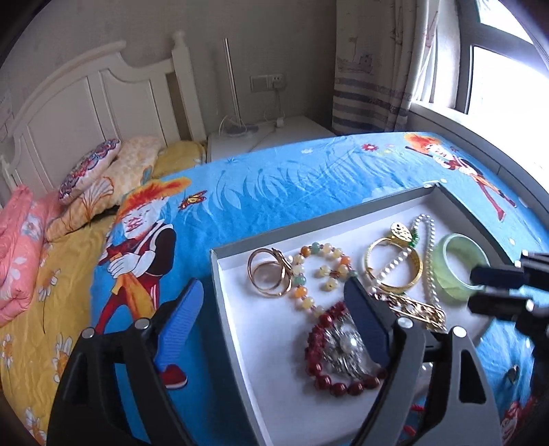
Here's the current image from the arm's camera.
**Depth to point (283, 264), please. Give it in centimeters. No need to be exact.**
Measured from the camera, point (283, 264) is 17 centimeters away.

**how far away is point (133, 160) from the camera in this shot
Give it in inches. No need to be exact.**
Point (133, 160) is at a depth of 26 inches.

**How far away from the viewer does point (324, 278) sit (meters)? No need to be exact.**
Relative to the camera, point (324, 278) sits at a depth of 0.17 meters.

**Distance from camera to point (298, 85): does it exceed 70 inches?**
no

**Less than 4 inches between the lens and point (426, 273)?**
no

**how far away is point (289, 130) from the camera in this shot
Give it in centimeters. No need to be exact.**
In this image, the depth of point (289, 130) is roughly 85 centimeters.

